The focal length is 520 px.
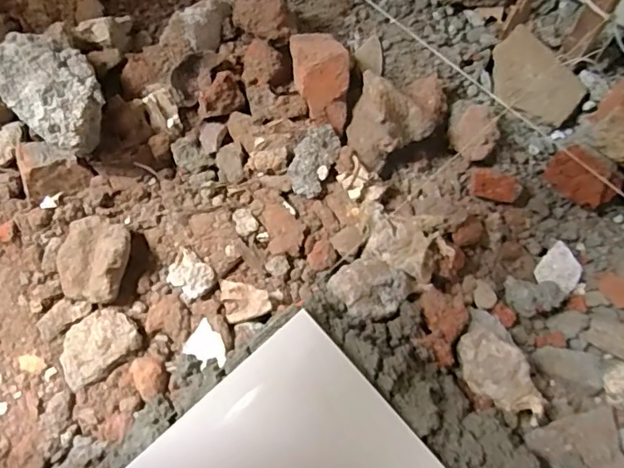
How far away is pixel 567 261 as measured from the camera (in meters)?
0.45

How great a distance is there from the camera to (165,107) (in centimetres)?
46.0

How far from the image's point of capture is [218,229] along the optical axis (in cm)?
44.4

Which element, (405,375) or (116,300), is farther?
(116,300)

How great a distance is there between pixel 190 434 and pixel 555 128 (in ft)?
1.41

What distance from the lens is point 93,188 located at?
459mm

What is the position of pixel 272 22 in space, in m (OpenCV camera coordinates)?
(-0.035, -0.189, 0.467)

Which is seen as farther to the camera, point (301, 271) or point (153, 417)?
point (301, 271)

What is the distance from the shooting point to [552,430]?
1.397 ft

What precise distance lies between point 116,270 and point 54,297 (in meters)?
0.08

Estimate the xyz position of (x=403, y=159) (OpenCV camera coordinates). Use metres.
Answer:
(0.084, -0.069, 0.483)

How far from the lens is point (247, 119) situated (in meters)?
0.46

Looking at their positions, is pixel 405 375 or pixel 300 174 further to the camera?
pixel 300 174

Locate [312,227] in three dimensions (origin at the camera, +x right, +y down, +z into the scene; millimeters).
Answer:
(0, -6, 455)

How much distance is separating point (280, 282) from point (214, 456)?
14.5cm

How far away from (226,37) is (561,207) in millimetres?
349

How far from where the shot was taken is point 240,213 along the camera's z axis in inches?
17.56

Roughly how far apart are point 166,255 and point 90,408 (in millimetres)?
136

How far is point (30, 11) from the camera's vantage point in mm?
504

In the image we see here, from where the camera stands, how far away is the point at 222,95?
0.45 m

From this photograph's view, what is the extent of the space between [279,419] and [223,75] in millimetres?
288
